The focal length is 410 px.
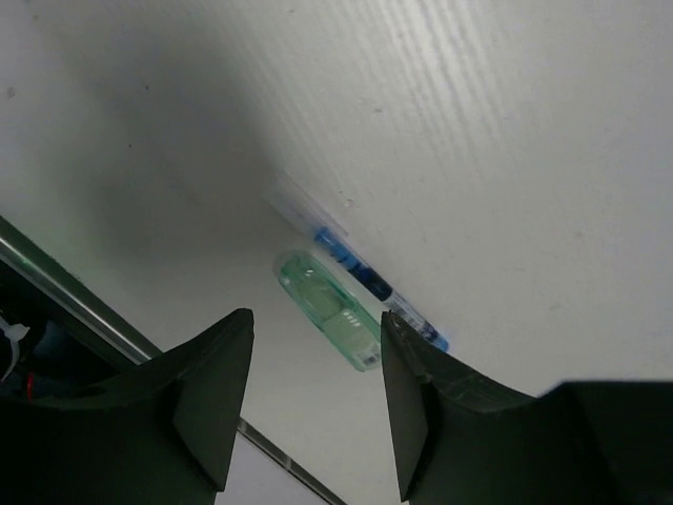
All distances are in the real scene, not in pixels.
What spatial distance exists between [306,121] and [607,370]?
28.1 centimetres

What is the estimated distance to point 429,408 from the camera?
70mm

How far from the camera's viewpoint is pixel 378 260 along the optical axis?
218 mm

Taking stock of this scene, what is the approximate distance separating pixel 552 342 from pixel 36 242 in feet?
0.993

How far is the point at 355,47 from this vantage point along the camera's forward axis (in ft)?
0.526

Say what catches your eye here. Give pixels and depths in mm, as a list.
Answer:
- mint-green marker (329,311): 231 mm
- thin blue pen (358,269): 218 mm

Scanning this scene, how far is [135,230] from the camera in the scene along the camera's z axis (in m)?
0.194

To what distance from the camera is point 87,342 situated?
0.223m

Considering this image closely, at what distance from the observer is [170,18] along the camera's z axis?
14.8cm

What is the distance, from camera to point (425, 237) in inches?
8.38

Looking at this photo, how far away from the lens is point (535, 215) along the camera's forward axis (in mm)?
213

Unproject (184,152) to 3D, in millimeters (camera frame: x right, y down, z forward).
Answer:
(-61, -44, 175)

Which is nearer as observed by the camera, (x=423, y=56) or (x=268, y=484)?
(x=423, y=56)

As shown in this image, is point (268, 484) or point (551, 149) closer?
point (551, 149)

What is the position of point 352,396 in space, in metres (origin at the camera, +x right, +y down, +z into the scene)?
(0.016, 0.095, 0.280)

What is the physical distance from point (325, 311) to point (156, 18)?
156 mm

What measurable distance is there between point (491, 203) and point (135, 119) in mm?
167

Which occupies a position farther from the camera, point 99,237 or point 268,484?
point 268,484
